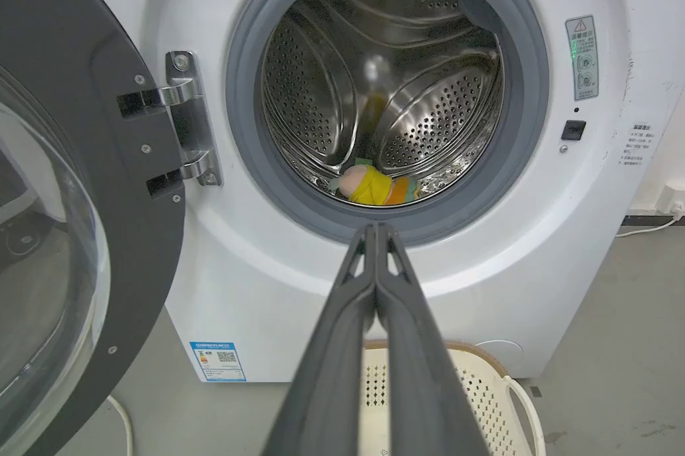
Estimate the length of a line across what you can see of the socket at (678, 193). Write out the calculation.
Physical size ≈ 10.3 cm
Edge pixels: (670, 213), (683, 183)
Size in the image = √((683 - 670)² + (213 - 183)²) = 33 px
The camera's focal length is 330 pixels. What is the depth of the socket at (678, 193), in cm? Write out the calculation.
Depth = focal length · physical size / size in the image = 330 · 10.3 / 33 = 103.0 cm
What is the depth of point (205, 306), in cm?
46.3
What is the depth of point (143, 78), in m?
0.27
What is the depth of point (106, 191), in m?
0.26
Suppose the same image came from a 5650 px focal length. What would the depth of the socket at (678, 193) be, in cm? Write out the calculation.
Depth = focal length · physical size / size in the image = 5650 · 10.3 / 33 = 1763.5 cm
